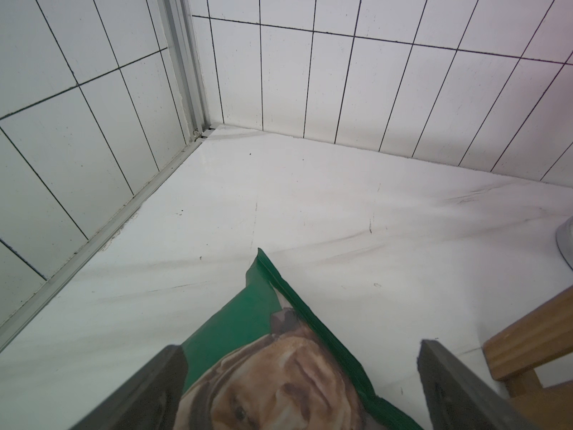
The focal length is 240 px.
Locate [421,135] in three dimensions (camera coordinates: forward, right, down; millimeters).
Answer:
(388, 218, -120)

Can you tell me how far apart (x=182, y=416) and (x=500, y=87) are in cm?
48.3

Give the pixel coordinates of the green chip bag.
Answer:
[259,320]

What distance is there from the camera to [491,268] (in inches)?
9.97

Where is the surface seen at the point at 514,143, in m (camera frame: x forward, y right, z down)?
(0.367, 0.350, -0.103)

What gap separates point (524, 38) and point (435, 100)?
0.335 feet

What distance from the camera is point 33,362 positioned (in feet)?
0.576

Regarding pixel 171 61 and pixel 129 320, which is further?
pixel 171 61

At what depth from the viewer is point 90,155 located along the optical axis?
0.926 feet

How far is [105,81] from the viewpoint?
11.35 inches

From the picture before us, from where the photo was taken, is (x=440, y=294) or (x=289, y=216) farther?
(x=289, y=216)

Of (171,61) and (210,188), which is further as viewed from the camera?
(171,61)

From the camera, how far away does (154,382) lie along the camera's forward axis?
78 millimetres

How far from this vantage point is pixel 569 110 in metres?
0.321

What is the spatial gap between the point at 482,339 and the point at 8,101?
1.472 feet

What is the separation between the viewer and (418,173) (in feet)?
1.216

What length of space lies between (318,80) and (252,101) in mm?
116

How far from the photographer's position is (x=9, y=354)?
7.07 inches
